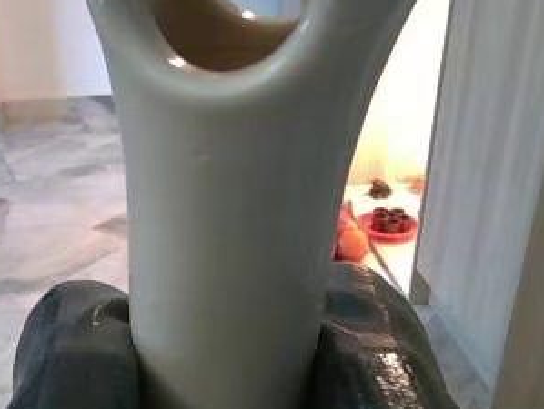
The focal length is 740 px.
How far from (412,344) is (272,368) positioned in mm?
17

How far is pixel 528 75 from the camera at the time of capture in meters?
1.16

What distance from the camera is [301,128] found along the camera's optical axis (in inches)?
2.52

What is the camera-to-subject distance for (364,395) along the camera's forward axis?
0.07m

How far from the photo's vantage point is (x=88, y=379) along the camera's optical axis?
6.9 cm

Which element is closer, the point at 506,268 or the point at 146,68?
the point at 146,68

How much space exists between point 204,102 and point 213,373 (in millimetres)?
29

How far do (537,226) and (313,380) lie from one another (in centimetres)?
112.3

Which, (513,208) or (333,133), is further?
(513,208)

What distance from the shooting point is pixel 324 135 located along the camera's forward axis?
66 millimetres

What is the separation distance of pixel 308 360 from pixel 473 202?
1299 mm

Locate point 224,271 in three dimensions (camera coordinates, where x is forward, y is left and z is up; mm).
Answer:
(69, 4, -6)

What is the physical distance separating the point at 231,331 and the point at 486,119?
1.28 meters

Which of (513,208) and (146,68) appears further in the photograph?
(513,208)

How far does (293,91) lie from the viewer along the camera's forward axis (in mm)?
62

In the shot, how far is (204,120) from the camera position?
0.06 m

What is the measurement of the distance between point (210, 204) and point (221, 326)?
0.01 m

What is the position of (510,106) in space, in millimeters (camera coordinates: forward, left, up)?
(1213, -358, 146)

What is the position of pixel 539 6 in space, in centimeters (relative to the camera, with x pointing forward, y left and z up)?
(113.3, -36.8, 27.4)

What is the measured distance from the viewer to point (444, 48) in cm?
145.3

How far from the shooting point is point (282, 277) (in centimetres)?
7.1
